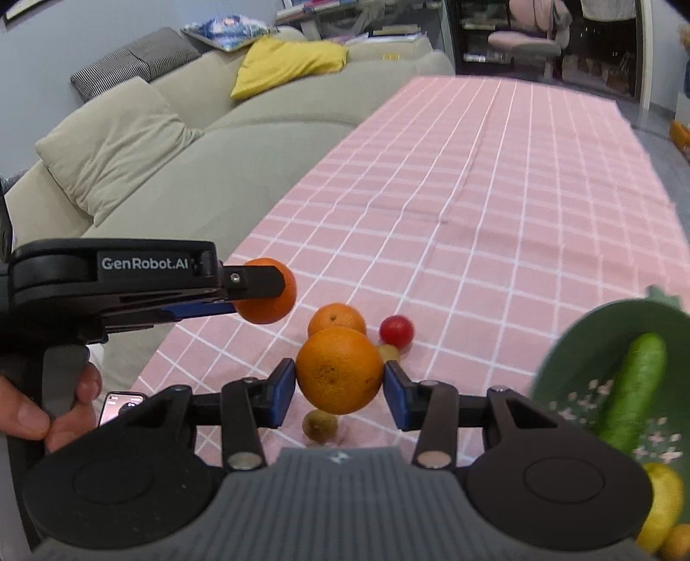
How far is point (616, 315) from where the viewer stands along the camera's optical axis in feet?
0.47

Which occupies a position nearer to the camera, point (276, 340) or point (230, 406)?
point (230, 406)

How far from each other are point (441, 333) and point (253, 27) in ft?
4.82

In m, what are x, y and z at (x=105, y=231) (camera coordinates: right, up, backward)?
(-0.531, 0.135, -0.575)

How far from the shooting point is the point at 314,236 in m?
0.38

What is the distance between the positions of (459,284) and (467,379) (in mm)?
94

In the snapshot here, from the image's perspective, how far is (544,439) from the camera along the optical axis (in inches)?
2.16

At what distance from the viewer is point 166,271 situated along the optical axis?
0.09 metres

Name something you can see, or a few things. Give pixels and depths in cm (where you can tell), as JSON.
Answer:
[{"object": "beige sofa", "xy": [181, 181], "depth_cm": 61.0}, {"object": "yellow cushion", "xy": [289, 61], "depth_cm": 98.8}, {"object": "lemon", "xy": [664, 505]}, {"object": "cucumber", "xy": [632, 389]}, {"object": "pale green grape-like fruit", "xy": [389, 352]}, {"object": "green colander", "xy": [556, 367], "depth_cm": 14.8}]

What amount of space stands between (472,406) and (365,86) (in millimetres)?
939

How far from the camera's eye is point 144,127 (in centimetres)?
70.1

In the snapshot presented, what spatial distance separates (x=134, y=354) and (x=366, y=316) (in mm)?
293

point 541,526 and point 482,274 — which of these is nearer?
point 541,526

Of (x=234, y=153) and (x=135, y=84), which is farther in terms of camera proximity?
(x=135, y=84)

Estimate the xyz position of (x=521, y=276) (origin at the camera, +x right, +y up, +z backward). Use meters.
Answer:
(0.167, 0.014, -0.268)

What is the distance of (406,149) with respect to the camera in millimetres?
473

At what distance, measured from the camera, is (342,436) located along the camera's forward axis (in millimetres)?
218

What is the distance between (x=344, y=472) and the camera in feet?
0.17
